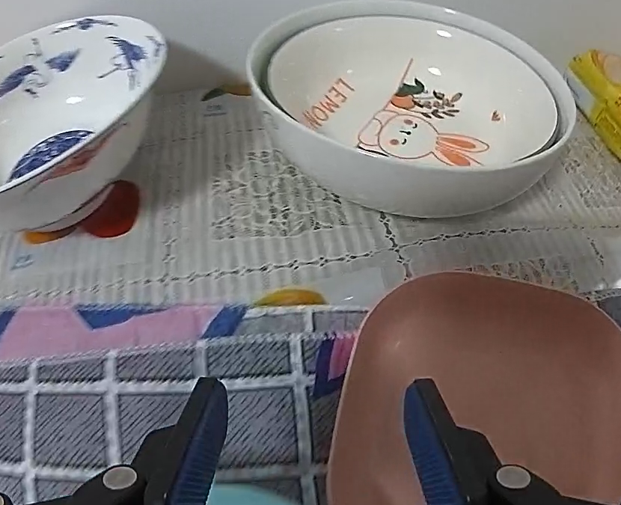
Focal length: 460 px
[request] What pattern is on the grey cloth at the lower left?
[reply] It has a checked pattern of pale lines crossing over dark grey squares.
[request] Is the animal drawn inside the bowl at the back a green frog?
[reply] No, the animal drawn inside that bowl is an orange-outlined rabbit.
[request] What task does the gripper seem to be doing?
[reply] It seems to be handling or arranging dishes on a table, though it isn't clear exactly what it will do with them.
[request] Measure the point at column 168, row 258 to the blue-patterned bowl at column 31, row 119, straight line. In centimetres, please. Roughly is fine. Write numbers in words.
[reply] seventeen centimetres
